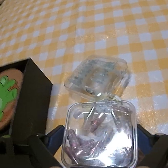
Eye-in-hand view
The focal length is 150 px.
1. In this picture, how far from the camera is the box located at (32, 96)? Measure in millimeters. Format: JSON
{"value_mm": 190}
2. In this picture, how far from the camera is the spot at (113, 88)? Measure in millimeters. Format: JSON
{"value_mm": 190}
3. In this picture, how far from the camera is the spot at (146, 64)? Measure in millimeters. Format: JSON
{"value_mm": 203}
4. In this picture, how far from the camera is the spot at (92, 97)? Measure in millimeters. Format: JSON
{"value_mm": 185}
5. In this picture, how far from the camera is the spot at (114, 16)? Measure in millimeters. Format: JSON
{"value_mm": 274}
